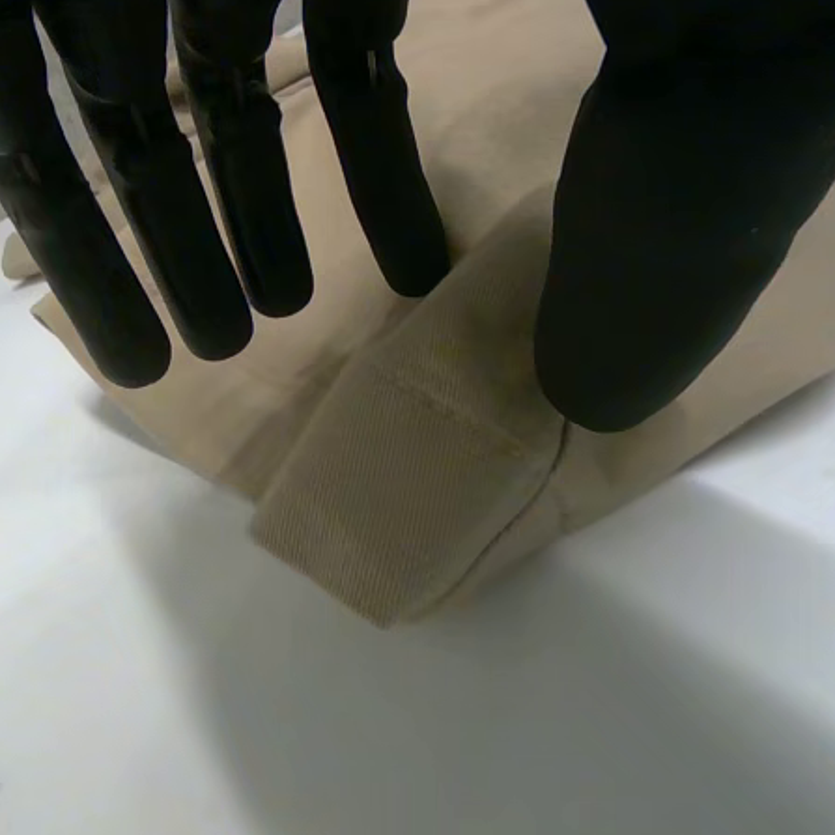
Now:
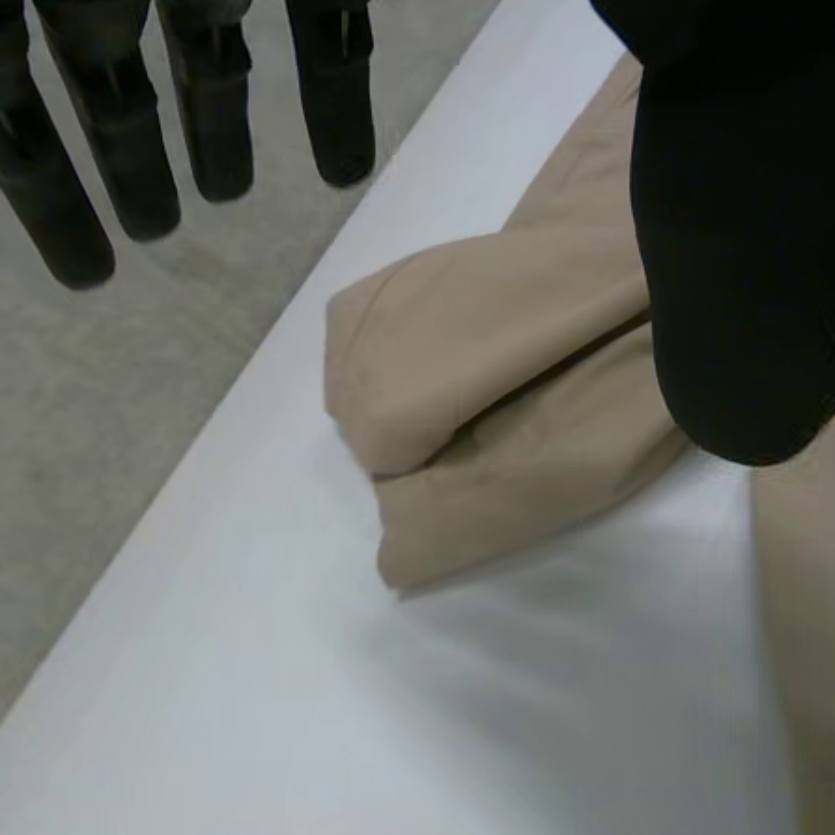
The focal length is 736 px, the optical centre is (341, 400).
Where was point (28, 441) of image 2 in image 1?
out of view
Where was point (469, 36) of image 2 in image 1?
out of view
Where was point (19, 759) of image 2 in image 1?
out of view
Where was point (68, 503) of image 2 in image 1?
out of view
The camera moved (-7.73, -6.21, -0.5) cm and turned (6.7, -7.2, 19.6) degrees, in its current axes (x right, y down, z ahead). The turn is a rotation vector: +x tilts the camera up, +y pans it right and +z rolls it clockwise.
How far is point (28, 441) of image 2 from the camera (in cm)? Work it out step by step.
In image 1: out of view, so can't triangulate
Depth by eye ~ 63.8 cm
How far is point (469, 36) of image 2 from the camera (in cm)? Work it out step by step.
In image 1: out of view, so can't triangulate
Depth by eye ~ 84.6 cm
